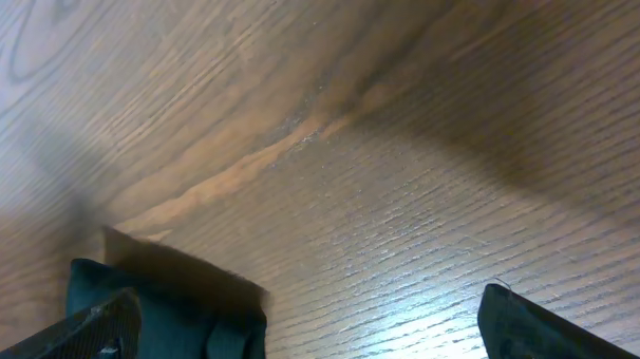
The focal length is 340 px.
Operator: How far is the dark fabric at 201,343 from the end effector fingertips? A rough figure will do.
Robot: Roughly 15 centimeters.
